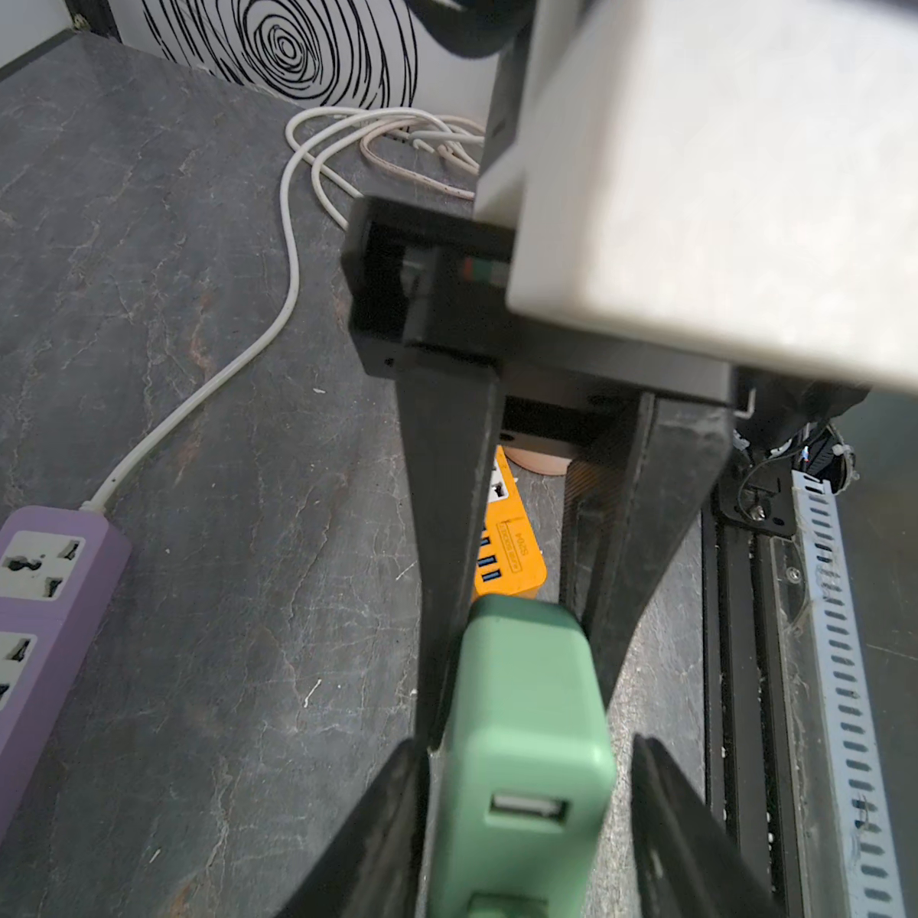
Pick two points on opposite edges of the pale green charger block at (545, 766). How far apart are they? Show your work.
Actual span ≈ 2.6 cm
Opposite edges: (446, 754), (615, 775)
Apparent span = √((615 - 446)² + (775 - 754)²) = 170 px
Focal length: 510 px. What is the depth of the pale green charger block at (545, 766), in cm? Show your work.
Depth = focal length × actual span / apparent span = 510 × 2.6 / 170 = 7.8 cm
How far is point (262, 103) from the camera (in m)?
0.551
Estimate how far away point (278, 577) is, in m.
0.325
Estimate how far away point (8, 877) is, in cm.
23.5
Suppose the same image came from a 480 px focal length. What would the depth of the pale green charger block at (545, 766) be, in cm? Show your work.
Depth = focal length × actual span / apparent span = 480 × 2.6 / 170 = 7.3 cm
